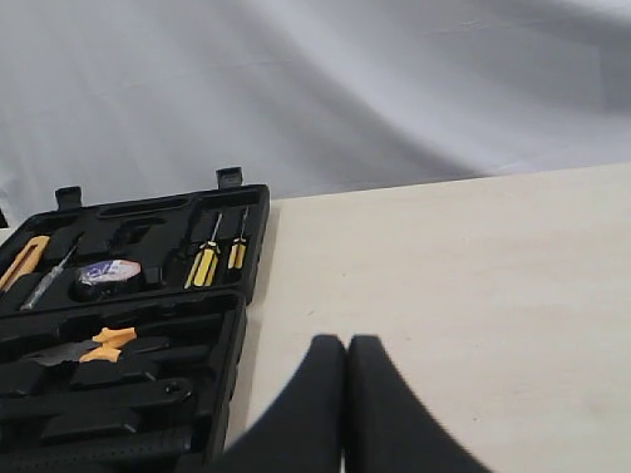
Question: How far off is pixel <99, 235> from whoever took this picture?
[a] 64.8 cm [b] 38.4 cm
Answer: a

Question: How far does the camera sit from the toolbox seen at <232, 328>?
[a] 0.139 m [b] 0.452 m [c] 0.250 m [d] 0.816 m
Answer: b

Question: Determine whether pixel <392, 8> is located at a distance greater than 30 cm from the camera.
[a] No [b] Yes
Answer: b

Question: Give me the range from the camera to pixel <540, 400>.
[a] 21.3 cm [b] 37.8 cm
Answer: b

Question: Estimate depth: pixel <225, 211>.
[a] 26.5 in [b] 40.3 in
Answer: a

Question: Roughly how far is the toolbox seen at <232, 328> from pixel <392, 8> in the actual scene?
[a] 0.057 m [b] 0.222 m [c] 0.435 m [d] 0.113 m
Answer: c

